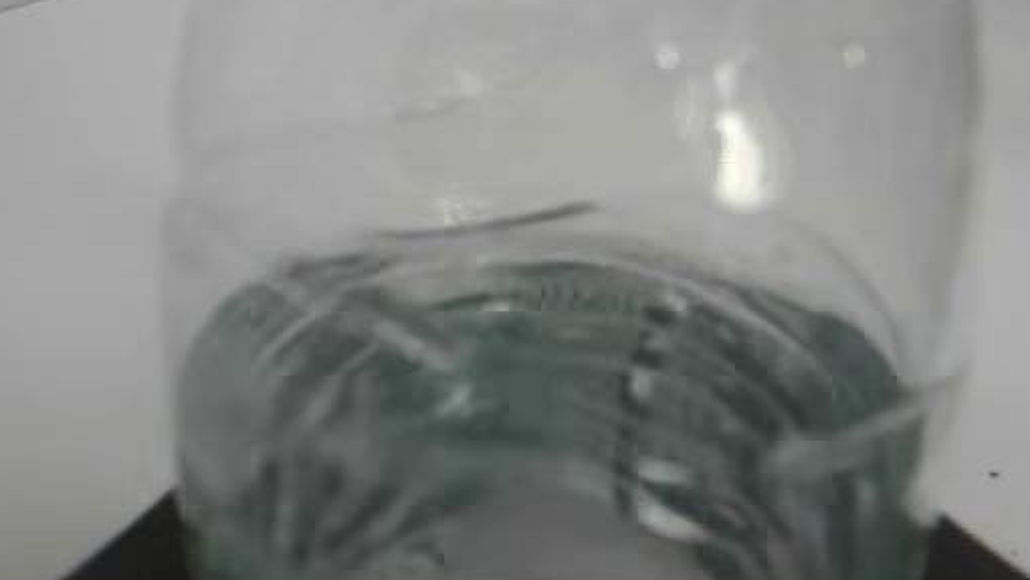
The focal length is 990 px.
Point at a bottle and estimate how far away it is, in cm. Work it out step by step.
Pixel: (570, 213)
Edges: (170, 214), (964, 214)
Apparent span = 964 - 170 = 794 px
Physical span ≈ 25.6 cm
Depth = focal length * physical span / apparent span = 990 * 25.6 / 794 = 31.9 cm
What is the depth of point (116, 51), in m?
0.412
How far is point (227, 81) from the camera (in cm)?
38.5
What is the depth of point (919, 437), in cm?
23.7
